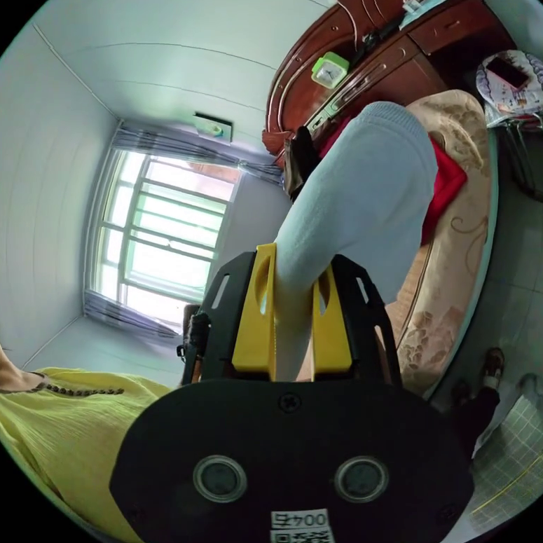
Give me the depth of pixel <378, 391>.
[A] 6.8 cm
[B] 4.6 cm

B

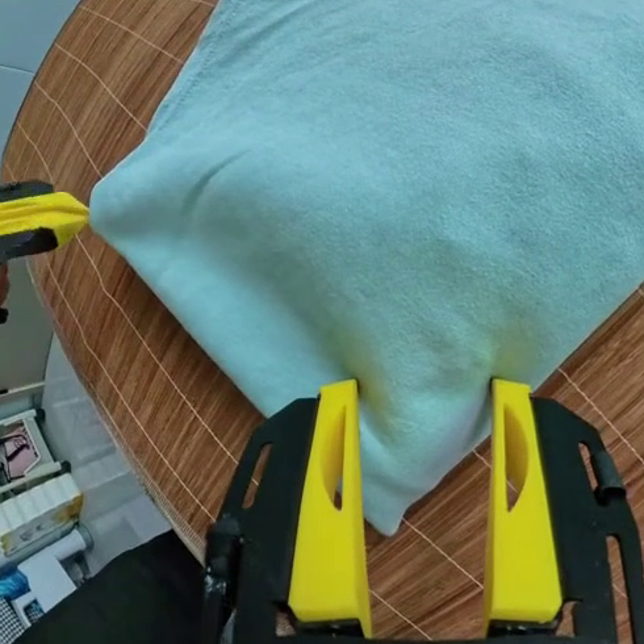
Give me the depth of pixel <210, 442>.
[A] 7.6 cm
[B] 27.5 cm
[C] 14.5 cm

B

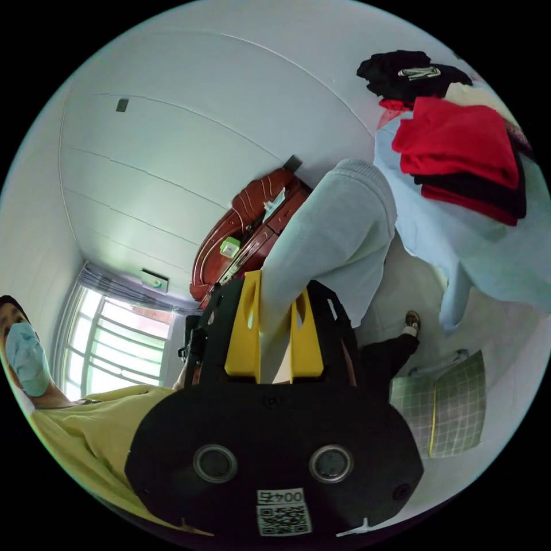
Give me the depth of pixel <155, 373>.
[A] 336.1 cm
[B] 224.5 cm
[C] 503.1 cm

B

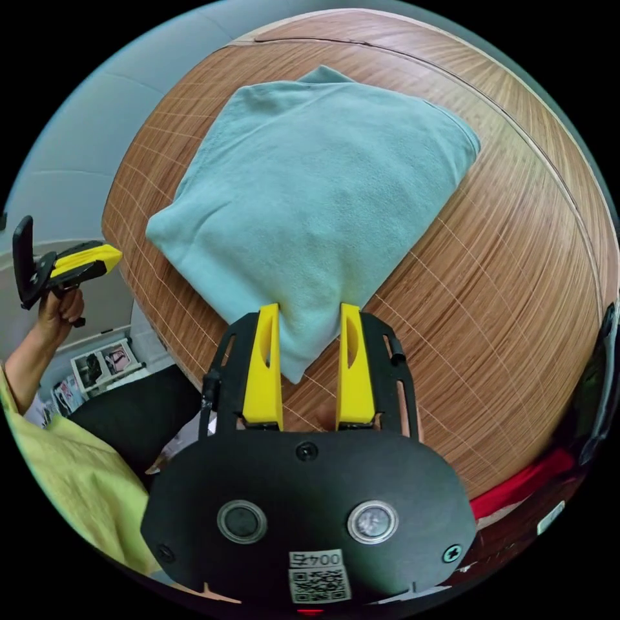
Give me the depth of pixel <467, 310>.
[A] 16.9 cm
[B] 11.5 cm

A

